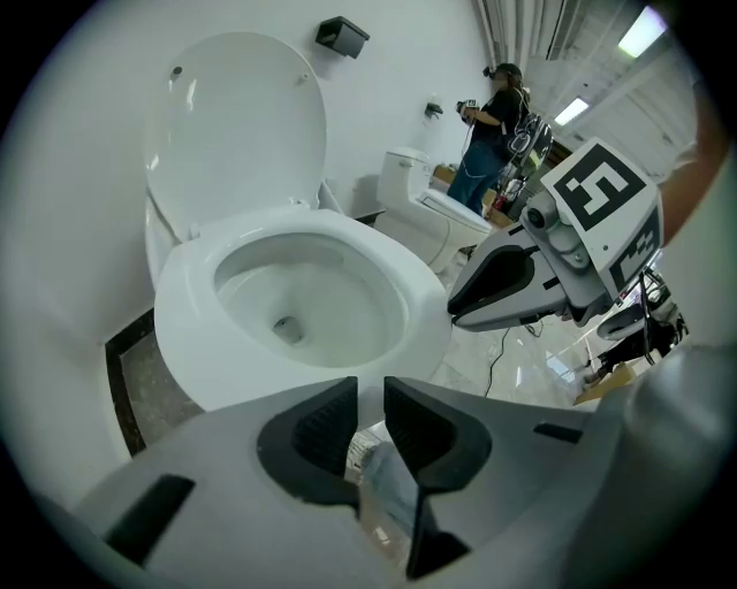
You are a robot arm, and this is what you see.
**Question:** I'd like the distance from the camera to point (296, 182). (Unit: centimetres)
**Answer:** I'd say 34.3 cm.

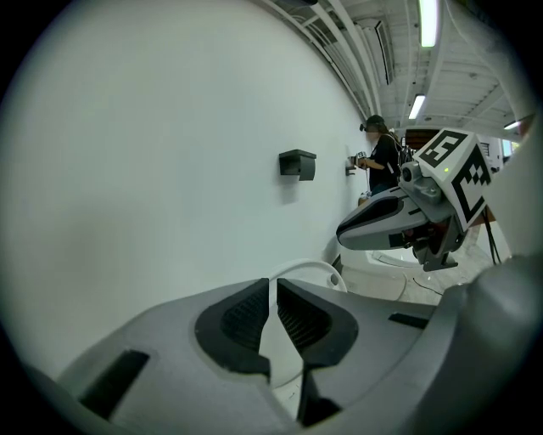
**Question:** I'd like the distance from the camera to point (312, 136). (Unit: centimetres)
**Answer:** I'd say 74.8 cm.

